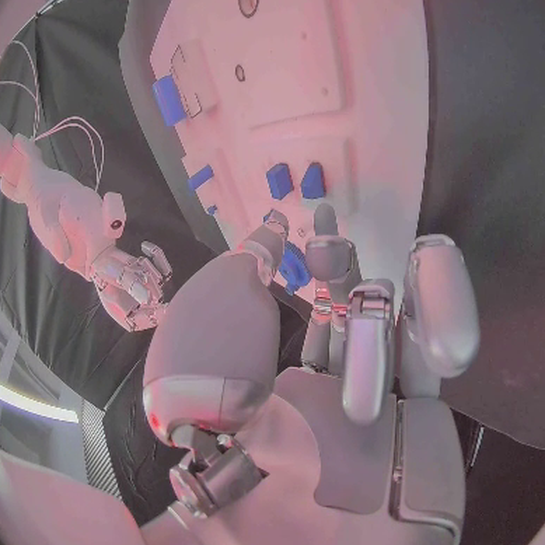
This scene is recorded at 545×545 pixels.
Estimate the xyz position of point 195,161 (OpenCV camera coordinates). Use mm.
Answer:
(-134, -148, 292)

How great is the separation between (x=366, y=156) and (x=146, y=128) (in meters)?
0.69

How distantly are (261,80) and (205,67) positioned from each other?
91mm

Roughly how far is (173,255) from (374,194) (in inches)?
50.52

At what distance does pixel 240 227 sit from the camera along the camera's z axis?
30.7 centimetres

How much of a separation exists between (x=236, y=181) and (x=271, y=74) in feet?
0.45

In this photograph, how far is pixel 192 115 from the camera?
0.19 m

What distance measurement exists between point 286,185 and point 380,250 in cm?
9.0

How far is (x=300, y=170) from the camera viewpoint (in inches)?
5.76

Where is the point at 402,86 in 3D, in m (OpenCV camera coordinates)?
(0.064, -0.077, 0.064)

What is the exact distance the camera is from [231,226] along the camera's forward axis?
329 millimetres

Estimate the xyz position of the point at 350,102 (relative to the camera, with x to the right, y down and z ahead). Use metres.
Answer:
(0.045, -0.081, 0.090)

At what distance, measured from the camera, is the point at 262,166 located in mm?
182

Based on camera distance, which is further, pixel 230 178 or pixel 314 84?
pixel 230 178

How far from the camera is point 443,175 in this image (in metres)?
0.08

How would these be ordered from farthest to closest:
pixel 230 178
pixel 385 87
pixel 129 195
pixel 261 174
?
pixel 129 195 → pixel 230 178 → pixel 261 174 → pixel 385 87

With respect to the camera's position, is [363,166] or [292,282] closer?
[363,166]

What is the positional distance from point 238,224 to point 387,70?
266mm

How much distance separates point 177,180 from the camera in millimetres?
513

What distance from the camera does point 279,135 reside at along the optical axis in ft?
0.47

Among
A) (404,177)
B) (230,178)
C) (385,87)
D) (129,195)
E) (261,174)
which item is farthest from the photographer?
(129,195)

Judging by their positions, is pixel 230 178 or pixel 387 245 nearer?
pixel 387 245

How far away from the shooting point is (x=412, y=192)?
92mm
